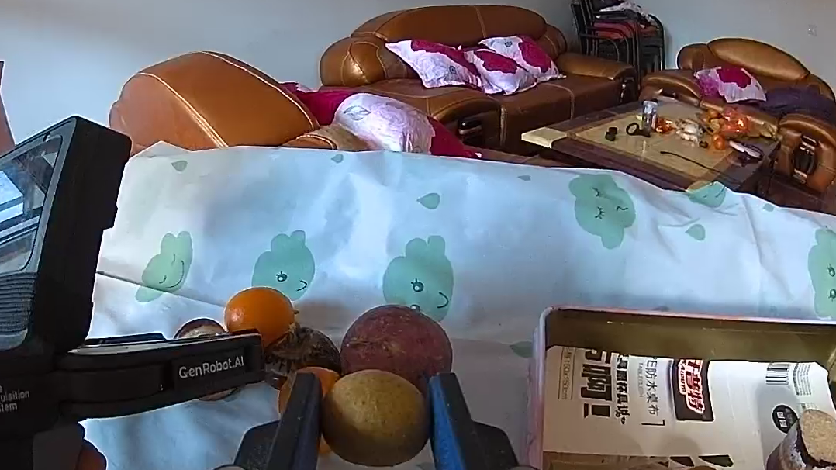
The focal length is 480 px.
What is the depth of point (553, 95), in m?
2.458
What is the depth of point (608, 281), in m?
0.255
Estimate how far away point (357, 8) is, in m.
2.581
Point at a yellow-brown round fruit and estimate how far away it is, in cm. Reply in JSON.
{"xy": [375, 421], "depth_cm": 10.7}
